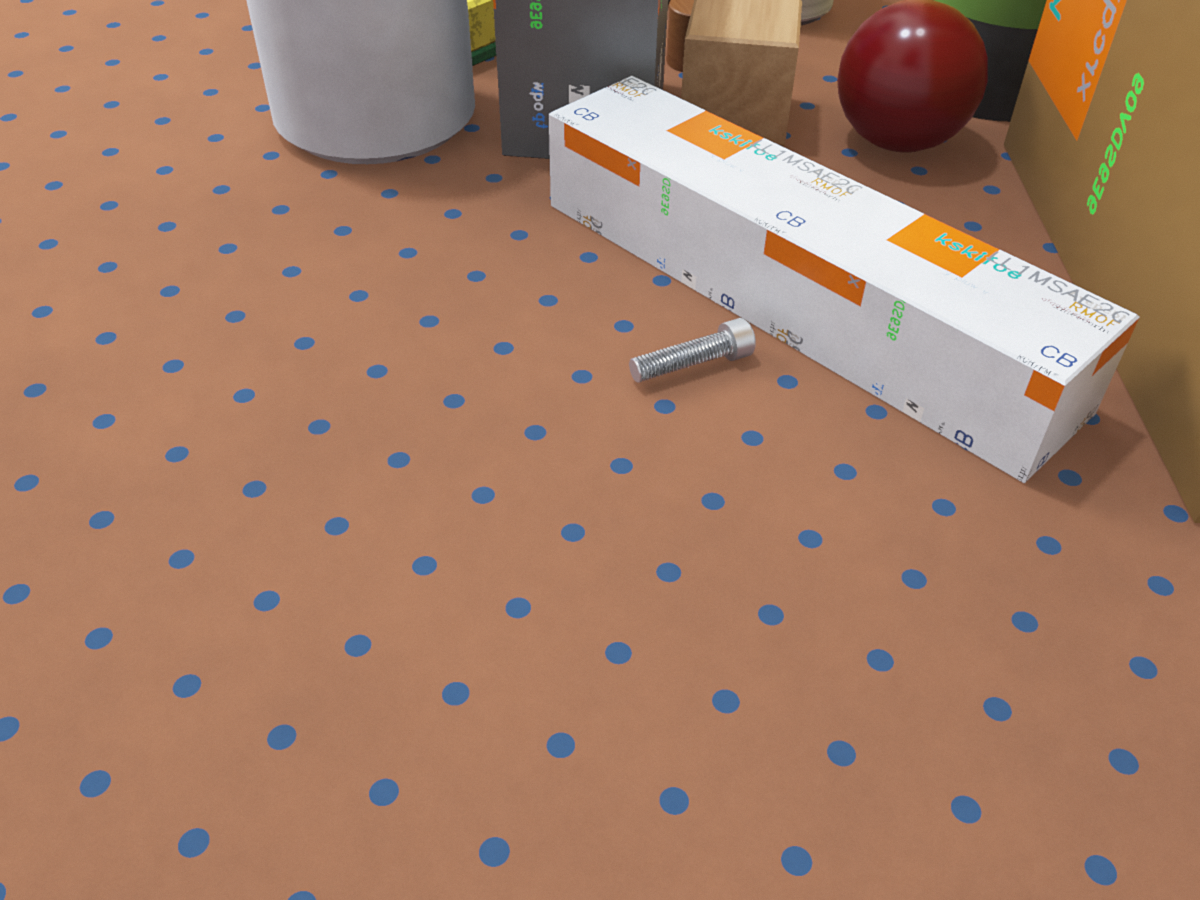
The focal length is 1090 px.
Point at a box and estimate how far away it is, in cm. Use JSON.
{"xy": [842, 273], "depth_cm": 32.1}
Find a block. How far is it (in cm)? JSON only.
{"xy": [743, 62], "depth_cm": 42.1}
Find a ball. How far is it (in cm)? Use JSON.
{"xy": [912, 75], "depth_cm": 40.1}
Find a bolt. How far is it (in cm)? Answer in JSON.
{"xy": [697, 351], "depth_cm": 33.9}
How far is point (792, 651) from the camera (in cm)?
27.0
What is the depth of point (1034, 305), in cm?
30.7
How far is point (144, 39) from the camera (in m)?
0.508
